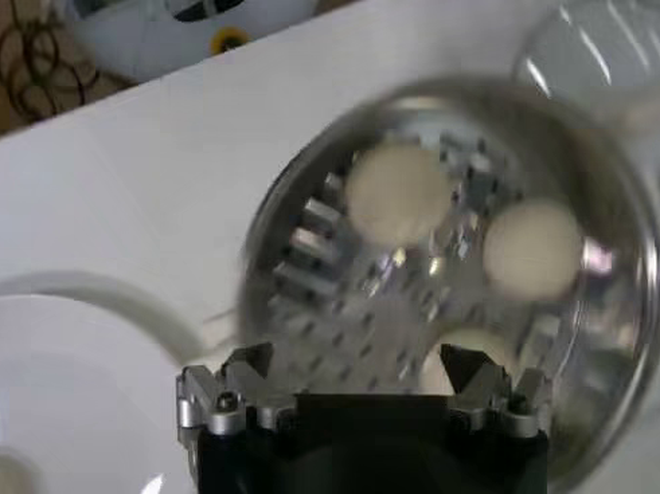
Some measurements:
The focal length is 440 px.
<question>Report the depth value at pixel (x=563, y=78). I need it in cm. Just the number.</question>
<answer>51.4</answer>
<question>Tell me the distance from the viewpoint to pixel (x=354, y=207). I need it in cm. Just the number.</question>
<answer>32.9</answer>
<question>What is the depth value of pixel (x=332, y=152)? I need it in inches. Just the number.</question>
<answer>12.3</answer>
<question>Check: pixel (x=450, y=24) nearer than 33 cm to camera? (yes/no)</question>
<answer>No.</answer>
